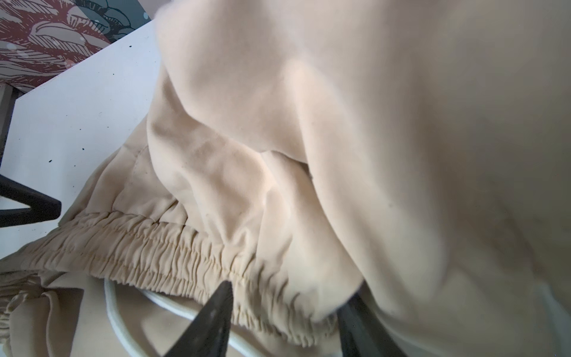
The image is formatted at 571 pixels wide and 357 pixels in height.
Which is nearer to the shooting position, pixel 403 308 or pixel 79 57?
pixel 403 308

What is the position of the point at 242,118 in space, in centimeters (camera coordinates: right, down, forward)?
(-1.5, -1.9, 7.4)

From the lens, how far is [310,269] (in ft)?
0.259

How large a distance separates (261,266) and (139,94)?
0.899 ft

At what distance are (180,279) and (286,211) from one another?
86mm

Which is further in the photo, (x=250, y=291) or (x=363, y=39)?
(x=250, y=291)

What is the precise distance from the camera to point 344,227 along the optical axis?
0.240 feet

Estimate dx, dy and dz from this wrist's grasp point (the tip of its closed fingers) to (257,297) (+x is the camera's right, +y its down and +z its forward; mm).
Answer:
(-13, 9, 10)

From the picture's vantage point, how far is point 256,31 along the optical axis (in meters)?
0.061

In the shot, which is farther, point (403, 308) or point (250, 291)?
point (250, 291)

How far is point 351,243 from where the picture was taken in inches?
2.88

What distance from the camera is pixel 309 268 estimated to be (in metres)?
0.079

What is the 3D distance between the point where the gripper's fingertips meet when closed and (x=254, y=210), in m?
0.041

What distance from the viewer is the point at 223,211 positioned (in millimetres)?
112

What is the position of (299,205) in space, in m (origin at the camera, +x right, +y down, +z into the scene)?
(0.006, 0.012, 0.082)

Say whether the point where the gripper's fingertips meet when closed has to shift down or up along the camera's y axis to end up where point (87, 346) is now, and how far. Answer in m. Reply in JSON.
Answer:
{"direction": "down", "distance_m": 0.046}

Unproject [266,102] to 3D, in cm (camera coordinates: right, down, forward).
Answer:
(-0.6, -2.4, 7.1)

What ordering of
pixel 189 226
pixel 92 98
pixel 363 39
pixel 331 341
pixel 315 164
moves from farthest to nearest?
1. pixel 92 98
2. pixel 189 226
3. pixel 331 341
4. pixel 315 164
5. pixel 363 39

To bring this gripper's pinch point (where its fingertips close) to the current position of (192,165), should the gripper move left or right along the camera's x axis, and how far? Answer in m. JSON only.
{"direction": "left", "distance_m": 0.051}

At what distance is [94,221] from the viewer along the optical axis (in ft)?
0.458

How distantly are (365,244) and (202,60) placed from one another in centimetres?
8.2

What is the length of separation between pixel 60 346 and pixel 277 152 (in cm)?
17.9

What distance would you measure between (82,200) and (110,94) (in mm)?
193

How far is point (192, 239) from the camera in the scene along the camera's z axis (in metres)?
0.134

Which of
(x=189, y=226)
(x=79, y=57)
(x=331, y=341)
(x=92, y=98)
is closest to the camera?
(x=331, y=341)

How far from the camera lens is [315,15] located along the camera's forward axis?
0.172ft

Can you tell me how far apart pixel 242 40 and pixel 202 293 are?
130 mm
